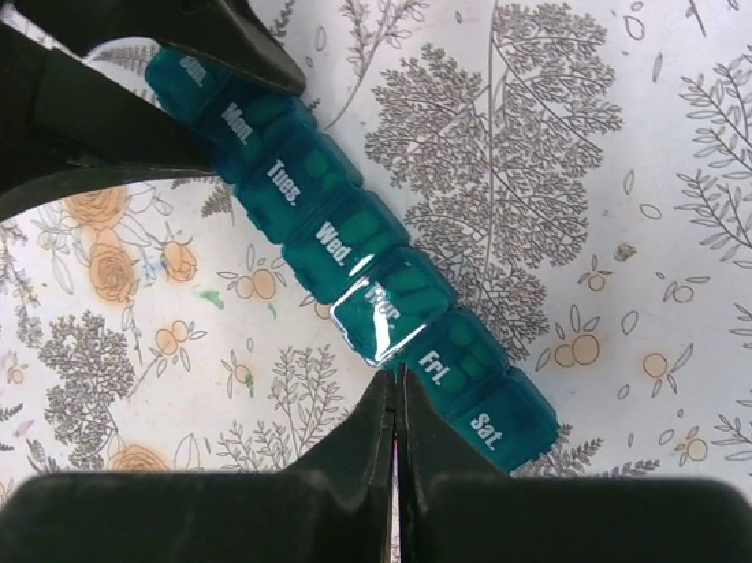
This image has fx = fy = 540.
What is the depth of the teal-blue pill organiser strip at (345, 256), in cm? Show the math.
Actual size ≈ 4.1 cm
Endpoints: (306, 288), (393, 217)
Apparent size = √((393 - 306)² + (288 - 217)²) = 112 px
Distance = focal length · actual size / apparent size = 540 · 4.1 / 112 = 19.8 cm
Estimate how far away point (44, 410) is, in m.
0.28
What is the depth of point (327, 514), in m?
0.04
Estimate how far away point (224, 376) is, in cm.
24.3
